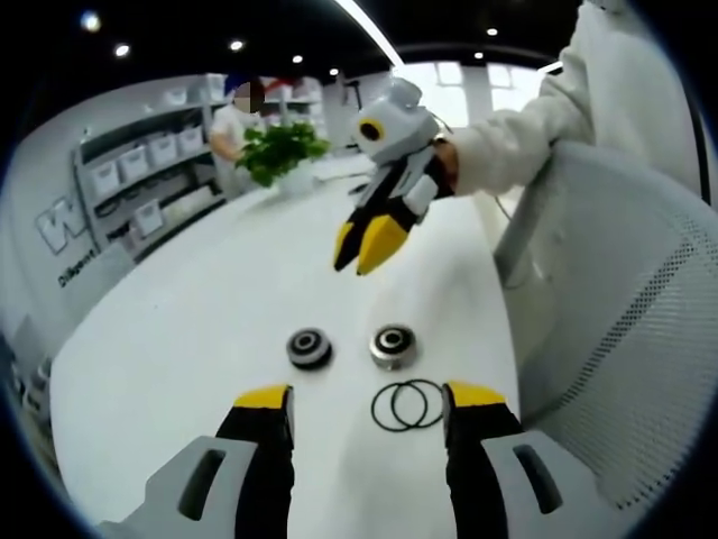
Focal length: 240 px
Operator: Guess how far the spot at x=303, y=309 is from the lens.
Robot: around 28.2 cm
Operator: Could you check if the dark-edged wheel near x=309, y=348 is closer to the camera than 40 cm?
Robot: yep
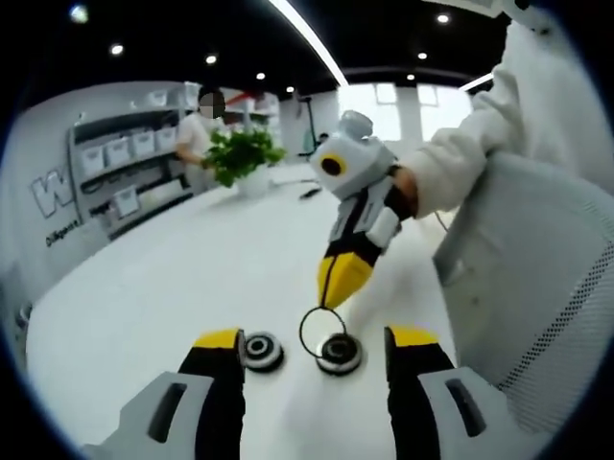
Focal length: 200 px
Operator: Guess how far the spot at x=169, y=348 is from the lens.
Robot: around 17.7 cm
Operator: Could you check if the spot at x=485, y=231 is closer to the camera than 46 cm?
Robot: yep
